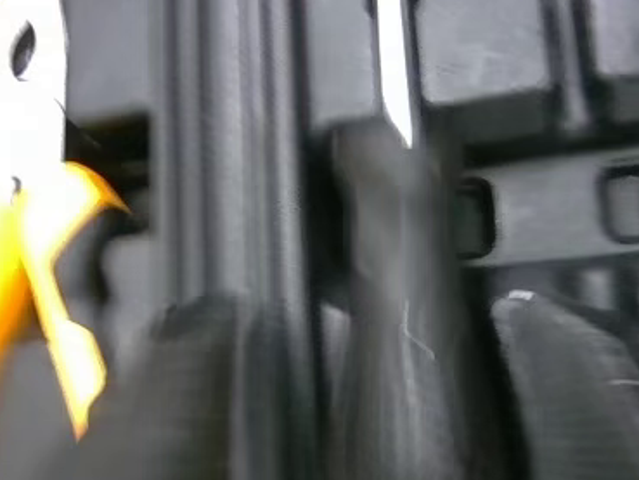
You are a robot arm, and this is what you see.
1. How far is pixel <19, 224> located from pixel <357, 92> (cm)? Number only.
6.7
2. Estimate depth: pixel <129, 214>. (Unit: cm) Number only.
13.0
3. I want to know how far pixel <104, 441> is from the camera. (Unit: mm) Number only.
63
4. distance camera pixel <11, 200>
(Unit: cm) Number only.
13.1
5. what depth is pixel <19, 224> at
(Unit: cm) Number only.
12.9
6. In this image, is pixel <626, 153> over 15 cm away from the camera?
no
